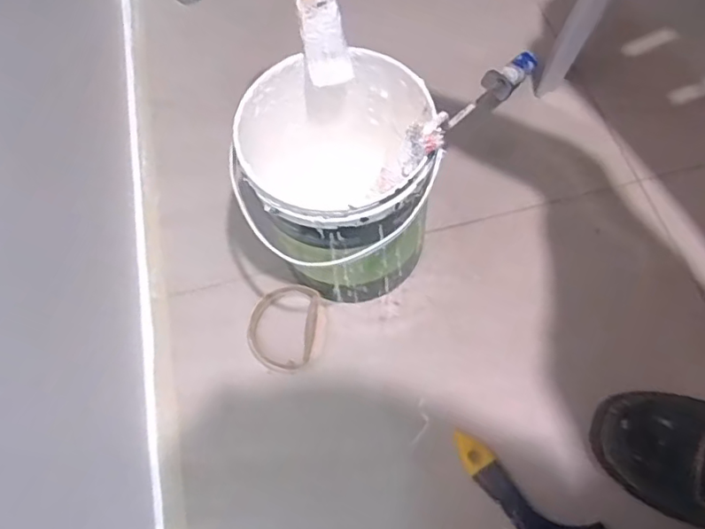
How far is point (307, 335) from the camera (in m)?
0.601
